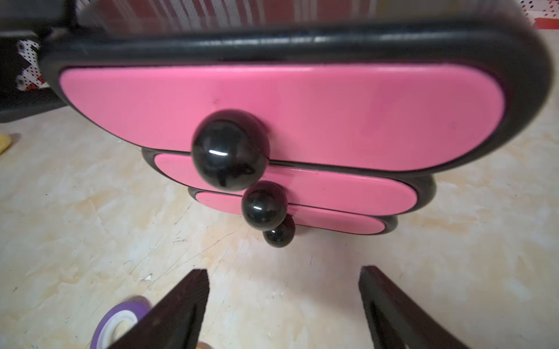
Which gripper side, left or right, should face the purple roll at pixel <120, 320> for a sideways push, as the camera sees it?
A. left
B. right
A
In the camera image, which side of the purple roll at pixel <120, 320>, left or right, is the one farther from the gripper?
A. left
B. right
A
